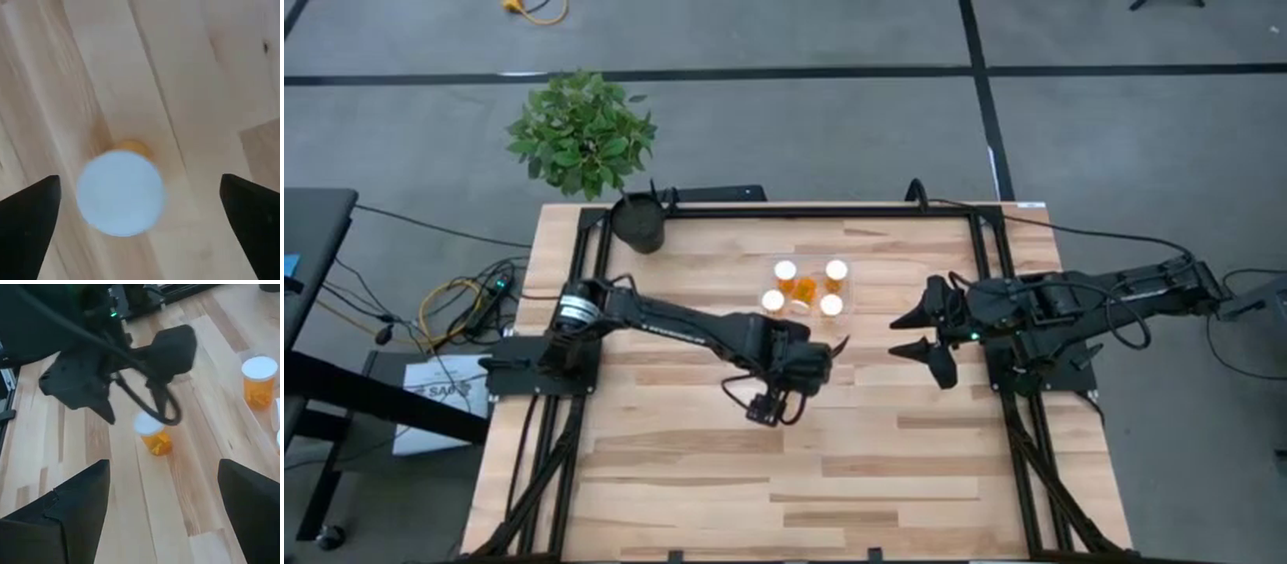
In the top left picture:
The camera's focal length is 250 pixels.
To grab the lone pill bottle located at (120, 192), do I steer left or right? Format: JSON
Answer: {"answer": "left"}
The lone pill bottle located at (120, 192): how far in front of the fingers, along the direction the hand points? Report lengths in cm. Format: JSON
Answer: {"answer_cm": 1.4}
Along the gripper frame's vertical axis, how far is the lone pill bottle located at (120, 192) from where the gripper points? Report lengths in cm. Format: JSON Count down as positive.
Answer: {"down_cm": 1.2}
